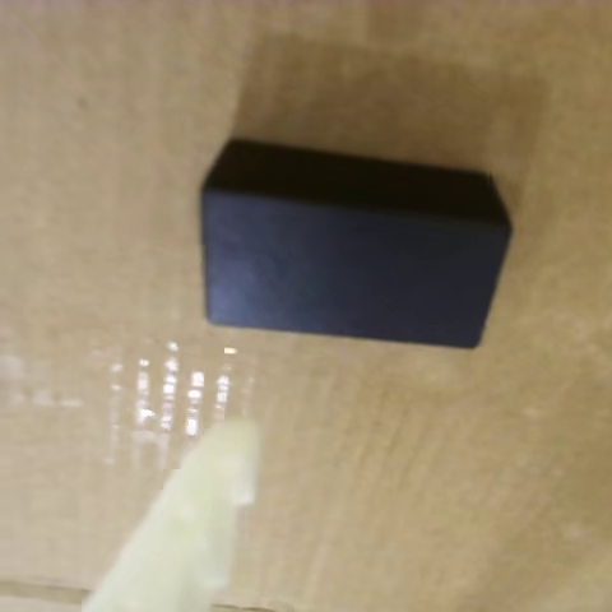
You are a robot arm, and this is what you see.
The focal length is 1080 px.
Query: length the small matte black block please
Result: 34 mm.
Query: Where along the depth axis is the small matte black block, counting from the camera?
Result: 124 mm.
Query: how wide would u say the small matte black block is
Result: 22 mm.
